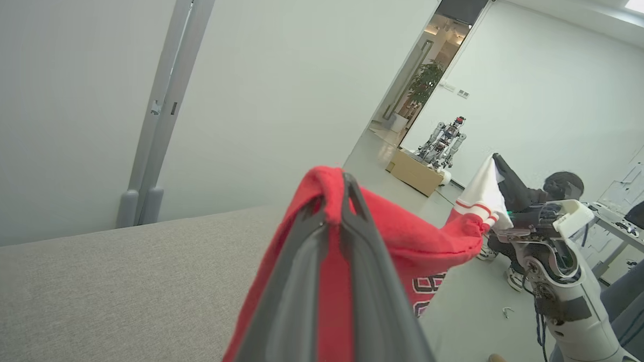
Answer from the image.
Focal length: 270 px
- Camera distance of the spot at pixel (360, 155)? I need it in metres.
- roughly 3.341m
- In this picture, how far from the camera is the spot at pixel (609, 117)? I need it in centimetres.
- roughly 327.8cm
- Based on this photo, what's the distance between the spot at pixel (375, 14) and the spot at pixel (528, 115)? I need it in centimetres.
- roughly 407.1cm
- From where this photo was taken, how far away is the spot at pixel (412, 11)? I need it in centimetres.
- roughly 110.5cm
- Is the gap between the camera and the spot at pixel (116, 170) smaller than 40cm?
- no
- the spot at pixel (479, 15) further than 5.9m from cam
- no
